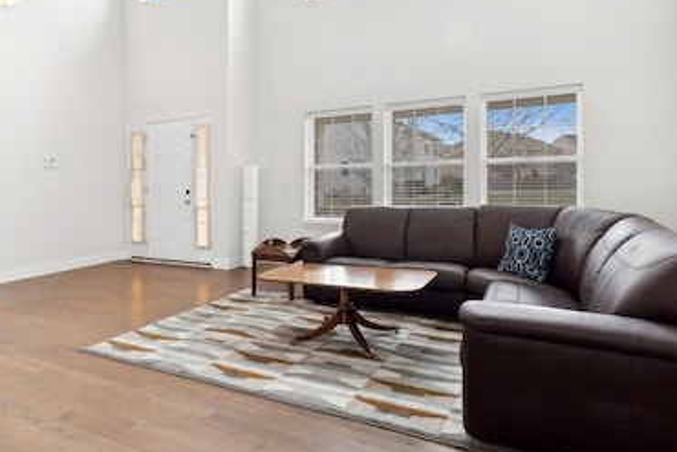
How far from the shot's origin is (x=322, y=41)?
582cm

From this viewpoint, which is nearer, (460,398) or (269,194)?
(460,398)

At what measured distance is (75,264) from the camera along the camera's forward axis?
6.19 metres

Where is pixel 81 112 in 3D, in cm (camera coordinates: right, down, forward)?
(-363, -161, 615)

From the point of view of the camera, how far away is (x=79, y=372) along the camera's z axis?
280 centimetres

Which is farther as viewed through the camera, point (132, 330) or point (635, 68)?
point (635, 68)

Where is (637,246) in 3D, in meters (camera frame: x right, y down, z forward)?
(1.49, 0.09, 2.45)

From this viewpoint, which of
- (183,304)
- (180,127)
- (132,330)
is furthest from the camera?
(180,127)

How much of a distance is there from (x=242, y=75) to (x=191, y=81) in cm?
77

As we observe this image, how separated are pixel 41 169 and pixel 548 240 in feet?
19.2

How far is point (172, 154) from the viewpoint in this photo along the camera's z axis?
21.5ft

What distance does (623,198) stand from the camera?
4.69 m

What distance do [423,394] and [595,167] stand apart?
332 centimetres

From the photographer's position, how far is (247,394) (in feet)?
8.51

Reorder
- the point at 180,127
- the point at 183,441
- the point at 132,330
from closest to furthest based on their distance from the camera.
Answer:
the point at 183,441, the point at 132,330, the point at 180,127

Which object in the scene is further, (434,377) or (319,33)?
(319,33)

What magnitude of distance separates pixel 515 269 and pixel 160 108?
5275 mm

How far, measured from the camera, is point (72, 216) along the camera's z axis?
20.1 feet

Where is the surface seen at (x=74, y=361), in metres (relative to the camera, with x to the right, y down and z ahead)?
(-1.73, 0.87, 2.97)

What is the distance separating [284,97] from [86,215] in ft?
10.7

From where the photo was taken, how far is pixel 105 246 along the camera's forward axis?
6.64 m

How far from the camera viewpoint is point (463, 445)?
6.97 feet

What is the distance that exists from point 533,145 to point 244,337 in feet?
11.7
